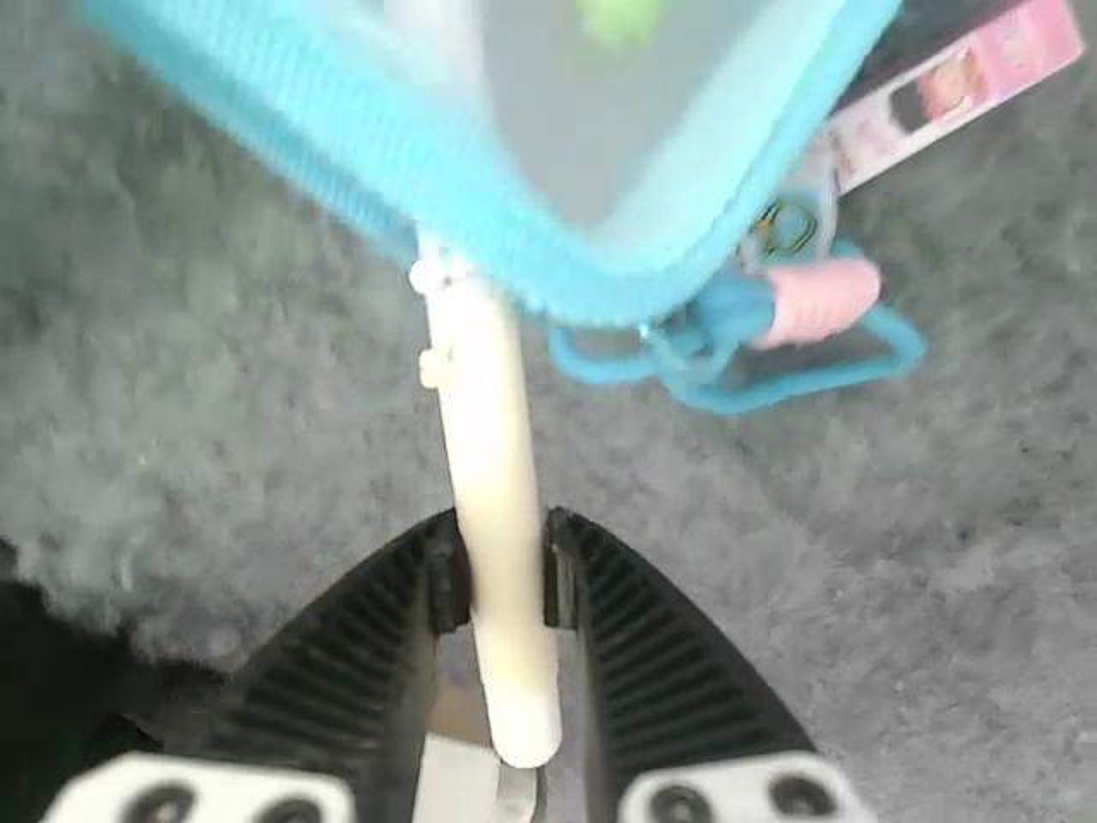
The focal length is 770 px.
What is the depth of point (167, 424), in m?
0.216
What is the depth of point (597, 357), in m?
0.205
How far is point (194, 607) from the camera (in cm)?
24.5
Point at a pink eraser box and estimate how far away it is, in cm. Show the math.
Pixel: (1031, 42)
Opposite edges: (932, 56), (969, 121)
Apparent span = sqrt((969 - 932)^2 + (121 - 56)^2) = 75 px
Real span ≈ 1.6 cm
Distance from the camera = focal length * real span / apparent span = 770 * 1.6 / 75 = 16.4 cm
